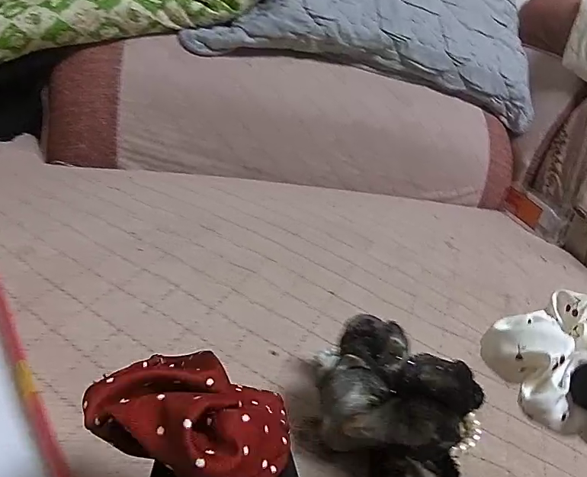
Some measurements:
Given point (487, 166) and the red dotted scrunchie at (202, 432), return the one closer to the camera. red dotted scrunchie at (202, 432)
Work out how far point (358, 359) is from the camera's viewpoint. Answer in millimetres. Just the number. 251
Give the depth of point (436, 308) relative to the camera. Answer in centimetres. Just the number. 43.7
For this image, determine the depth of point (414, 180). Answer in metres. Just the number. 0.760
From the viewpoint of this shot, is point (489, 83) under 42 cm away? No.
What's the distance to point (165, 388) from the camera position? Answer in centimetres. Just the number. 9.6
